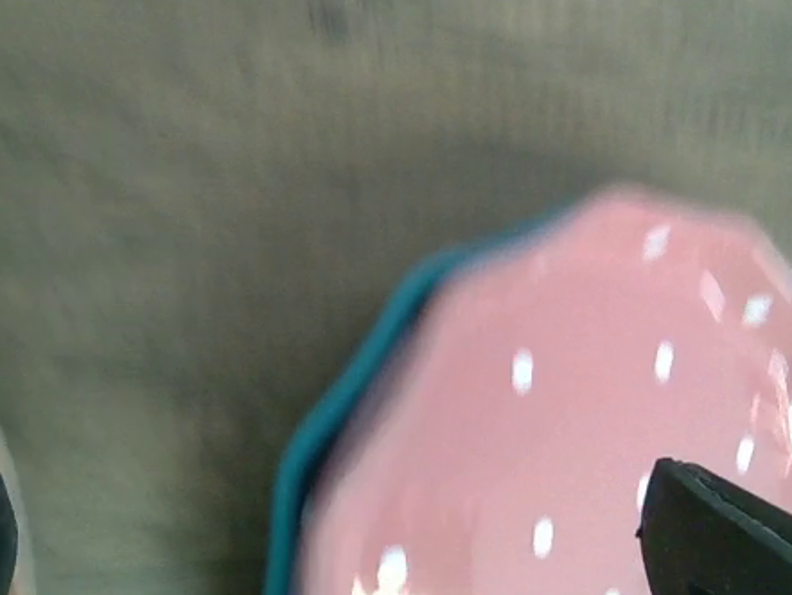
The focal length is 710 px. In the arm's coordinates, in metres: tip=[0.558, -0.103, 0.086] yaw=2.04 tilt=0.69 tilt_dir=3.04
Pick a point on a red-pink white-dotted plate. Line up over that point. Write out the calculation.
Red-pink white-dotted plate: at (469, 550)
Where the gripper would land: (198, 442)
Offset right in the image ≈ 0.070 m
Offset up in the image ≈ -0.031 m
Image right, in the arm's axes = (cos(yaw), sin(yaw)) = (cos(2.04), sin(2.04)) = (-0.452, 0.892)
Image up, in the arm's axes = (-sin(yaw), cos(yaw)) = (-0.892, -0.452)
Move = offset right * image right + offset up * image up = 0.070 * (-0.452, 0.892) + (-0.031) * (-0.892, -0.452) = (-0.004, 0.076) m
New position = tip + move = (0.558, -0.103) + (-0.004, 0.076) = (0.554, -0.027) m
Length of the move = sqrt((-0.004)^2 + 0.076^2) = 0.076 m
Already lined up (within 0.02 m)? 0.076 >= 0.02, so no
